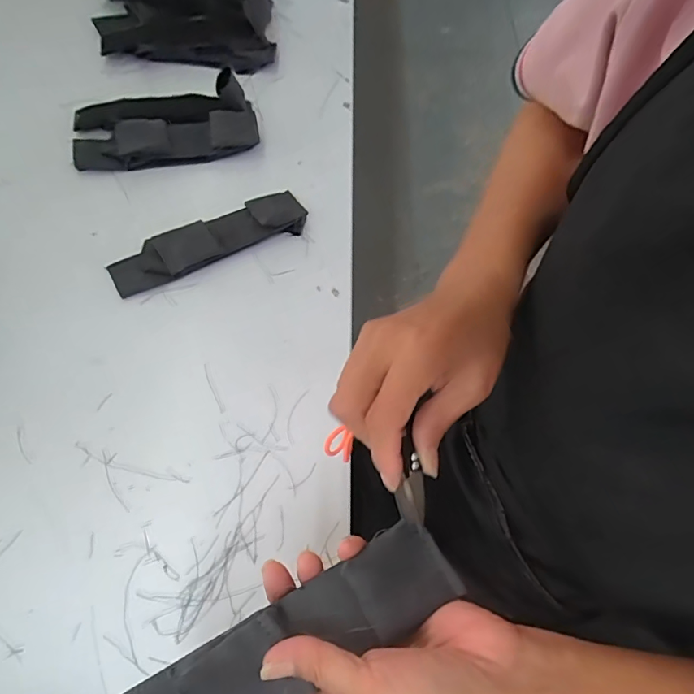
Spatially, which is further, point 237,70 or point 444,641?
point 237,70

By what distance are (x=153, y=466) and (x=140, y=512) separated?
3.7 cm

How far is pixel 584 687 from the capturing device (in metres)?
0.19

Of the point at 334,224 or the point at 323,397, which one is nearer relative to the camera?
the point at 323,397

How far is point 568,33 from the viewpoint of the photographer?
311mm

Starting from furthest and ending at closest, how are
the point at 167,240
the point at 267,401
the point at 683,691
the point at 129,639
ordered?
the point at 167,240, the point at 267,401, the point at 129,639, the point at 683,691

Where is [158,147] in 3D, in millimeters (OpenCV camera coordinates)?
(-203, -209, 515)

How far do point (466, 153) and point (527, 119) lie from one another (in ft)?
4.96

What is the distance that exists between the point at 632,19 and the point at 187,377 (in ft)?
1.16

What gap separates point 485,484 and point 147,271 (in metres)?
0.35

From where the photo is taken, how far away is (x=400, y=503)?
247 millimetres

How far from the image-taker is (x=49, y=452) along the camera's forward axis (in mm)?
354

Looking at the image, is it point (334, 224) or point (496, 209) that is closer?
point (496, 209)

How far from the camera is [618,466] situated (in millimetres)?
210

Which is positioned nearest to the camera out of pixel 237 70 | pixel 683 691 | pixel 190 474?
pixel 683 691

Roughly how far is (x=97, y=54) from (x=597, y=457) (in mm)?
664

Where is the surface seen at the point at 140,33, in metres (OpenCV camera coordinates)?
(-0.251, -0.370, 0.593)

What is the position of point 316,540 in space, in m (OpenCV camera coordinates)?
(-0.024, 0.151, 0.350)

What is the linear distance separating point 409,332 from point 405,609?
0.439 feet

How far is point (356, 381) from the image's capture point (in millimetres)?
239

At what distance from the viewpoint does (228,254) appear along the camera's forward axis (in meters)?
0.46

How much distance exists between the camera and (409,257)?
60.16 inches

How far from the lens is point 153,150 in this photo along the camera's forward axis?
0.51m
